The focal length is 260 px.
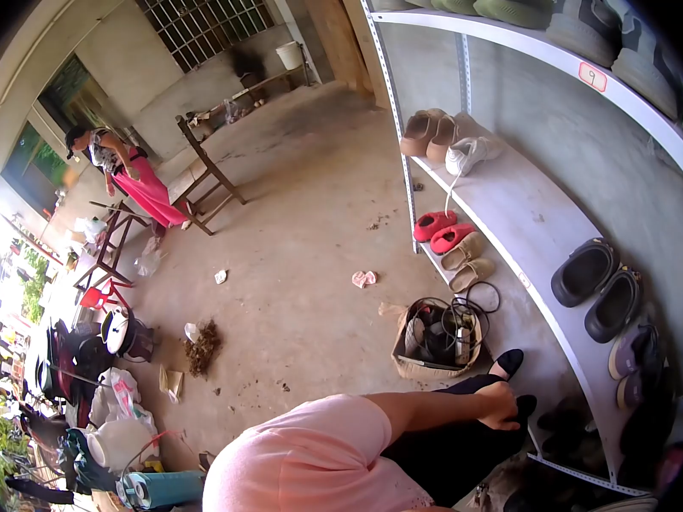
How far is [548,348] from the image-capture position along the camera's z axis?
71.0cm

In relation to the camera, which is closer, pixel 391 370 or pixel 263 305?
pixel 391 370

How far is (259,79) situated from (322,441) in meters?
4.577

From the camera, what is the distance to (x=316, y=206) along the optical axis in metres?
1.793

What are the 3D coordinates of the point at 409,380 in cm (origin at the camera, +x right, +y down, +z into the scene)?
(30.1, 53.3, 102.1)

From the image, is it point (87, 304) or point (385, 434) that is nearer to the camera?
point (385, 434)

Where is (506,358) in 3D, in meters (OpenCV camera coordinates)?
(0.606, 0.360, 0.766)

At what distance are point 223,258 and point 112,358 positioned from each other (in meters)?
1.370

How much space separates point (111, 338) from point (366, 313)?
177.5cm

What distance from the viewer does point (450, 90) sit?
1005 millimetres

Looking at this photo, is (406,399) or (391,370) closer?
(406,399)

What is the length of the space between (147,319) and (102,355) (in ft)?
1.911

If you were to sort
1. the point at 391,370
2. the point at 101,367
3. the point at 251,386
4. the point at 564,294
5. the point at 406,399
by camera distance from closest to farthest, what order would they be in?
the point at 406,399 < the point at 564,294 < the point at 391,370 < the point at 251,386 < the point at 101,367

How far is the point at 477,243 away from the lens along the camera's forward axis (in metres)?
1.047

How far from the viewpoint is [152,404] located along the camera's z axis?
4.141 ft

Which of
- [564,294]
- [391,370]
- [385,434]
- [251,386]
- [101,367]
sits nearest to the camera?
[385,434]

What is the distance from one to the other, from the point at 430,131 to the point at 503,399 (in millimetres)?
707

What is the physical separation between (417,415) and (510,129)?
93.8 cm

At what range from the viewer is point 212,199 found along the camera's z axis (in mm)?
2395

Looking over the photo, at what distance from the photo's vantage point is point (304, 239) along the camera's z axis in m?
1.653

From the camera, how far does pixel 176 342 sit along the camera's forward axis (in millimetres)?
1498

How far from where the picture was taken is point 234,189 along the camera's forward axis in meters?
2.080

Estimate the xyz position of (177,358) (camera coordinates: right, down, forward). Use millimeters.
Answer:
(-1078, 665, 1391)
